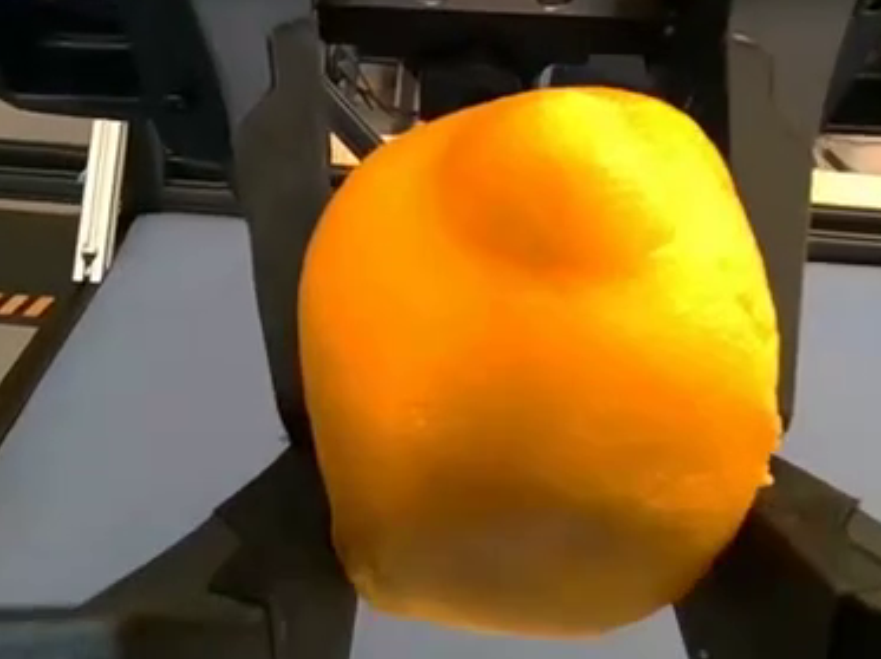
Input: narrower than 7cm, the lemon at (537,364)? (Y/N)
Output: Y
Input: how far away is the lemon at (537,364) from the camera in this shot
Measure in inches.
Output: 2.6in
